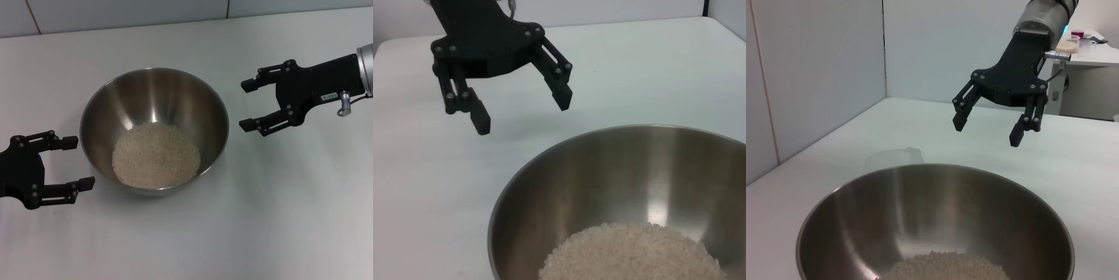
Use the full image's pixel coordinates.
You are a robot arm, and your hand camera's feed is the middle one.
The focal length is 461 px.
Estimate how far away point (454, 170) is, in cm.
48.1
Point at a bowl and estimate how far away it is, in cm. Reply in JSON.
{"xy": [679, 171], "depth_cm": 40.7}
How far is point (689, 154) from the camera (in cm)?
40.2
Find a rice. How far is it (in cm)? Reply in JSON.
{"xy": [633, 271], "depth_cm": 37.6}
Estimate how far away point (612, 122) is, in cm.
57.2
